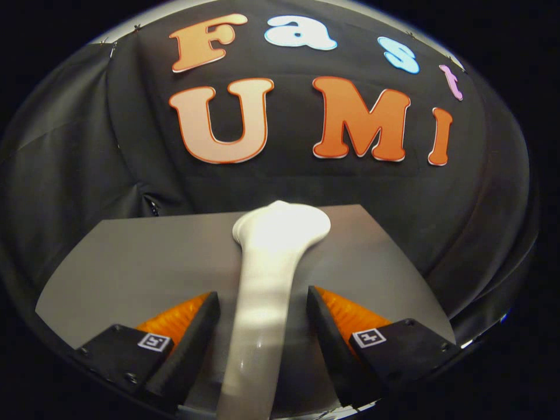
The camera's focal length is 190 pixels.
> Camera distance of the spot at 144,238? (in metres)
0.205 m
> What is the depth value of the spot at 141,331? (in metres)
0.056 m
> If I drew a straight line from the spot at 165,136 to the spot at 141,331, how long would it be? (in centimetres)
71.4 cm
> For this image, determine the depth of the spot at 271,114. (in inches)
21.1 in
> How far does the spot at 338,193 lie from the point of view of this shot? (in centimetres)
69.2 cm
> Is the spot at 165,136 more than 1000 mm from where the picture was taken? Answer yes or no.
No
